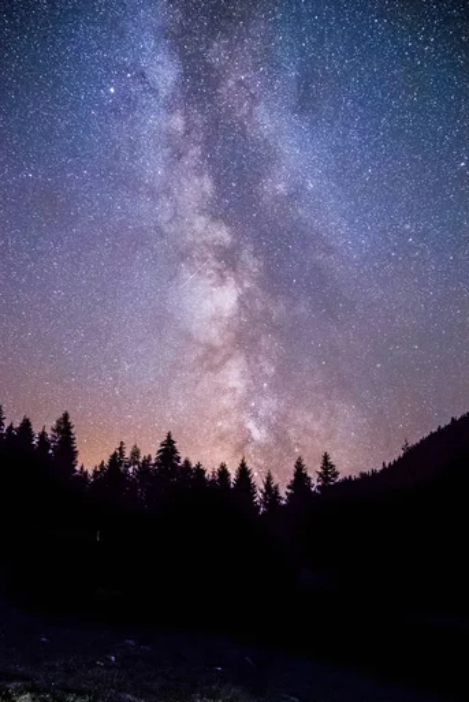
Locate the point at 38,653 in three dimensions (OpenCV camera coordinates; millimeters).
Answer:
(-6535, 10191, 17983)

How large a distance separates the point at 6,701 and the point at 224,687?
24.6 feet

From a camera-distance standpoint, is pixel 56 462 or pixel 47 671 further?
pixel 56 462

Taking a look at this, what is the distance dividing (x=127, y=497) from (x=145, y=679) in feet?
193

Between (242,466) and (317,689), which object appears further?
(242,466)

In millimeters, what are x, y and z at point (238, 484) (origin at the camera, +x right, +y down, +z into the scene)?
(515, 16748, 66942)

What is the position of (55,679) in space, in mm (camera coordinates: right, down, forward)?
(-4947, 9138, 14832)

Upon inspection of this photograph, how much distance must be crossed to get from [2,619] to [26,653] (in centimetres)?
545

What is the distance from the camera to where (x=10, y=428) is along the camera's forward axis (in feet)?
243

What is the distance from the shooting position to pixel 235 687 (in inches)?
672

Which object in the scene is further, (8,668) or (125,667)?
(125,667)

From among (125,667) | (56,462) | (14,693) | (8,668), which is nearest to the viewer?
(14,693)

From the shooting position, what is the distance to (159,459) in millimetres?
72067

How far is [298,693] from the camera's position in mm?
18072

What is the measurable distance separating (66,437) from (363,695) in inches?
2412

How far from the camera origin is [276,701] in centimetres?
1639

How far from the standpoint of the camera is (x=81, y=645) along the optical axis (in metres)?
19.9

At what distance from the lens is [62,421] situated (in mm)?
75999

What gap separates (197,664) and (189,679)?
2.30 m

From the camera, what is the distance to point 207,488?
40.5 m

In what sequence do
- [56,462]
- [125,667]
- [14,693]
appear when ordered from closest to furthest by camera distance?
1. [14,693]
2. [125,667]
3. [56,462]

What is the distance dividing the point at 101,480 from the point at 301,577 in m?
34.6

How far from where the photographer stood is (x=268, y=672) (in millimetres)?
20389
